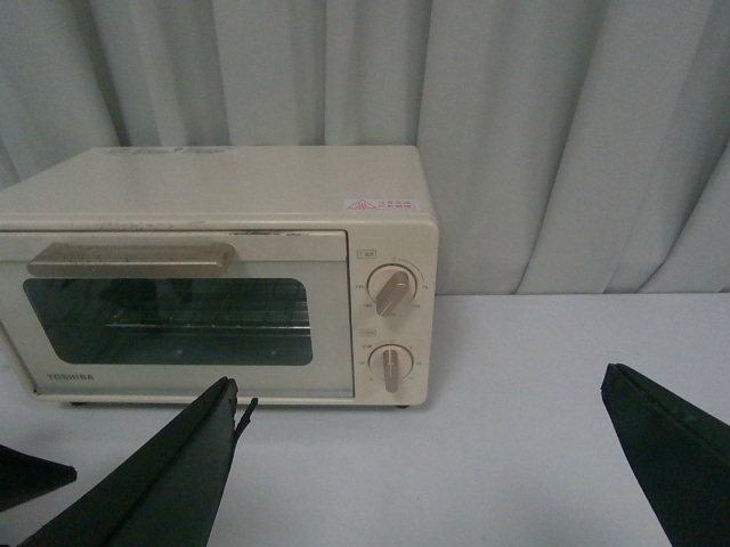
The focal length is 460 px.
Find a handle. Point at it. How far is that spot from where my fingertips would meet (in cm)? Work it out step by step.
Where the fingertips would meet: at (401, 380), depth ≈ 10.0 cm
Handle: at (59, 261), depth ≈ 30.3 cm
Forward = object depth - fingertip depth = 30.3 - 10.0 = 20.3 cm
Right of the fingertips ≈ -21.4 cm
Down from the fingertips ≈ -3.4 cm
Straight-line distance = sqrt(forward^2 + right^2 + down^2) = sqrt(20.3^2 + (-21.4)^2 + (-3.4)^2) = 29.7 cm
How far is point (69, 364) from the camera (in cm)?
39.1
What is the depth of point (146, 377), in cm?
39.8
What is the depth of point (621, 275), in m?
0.578
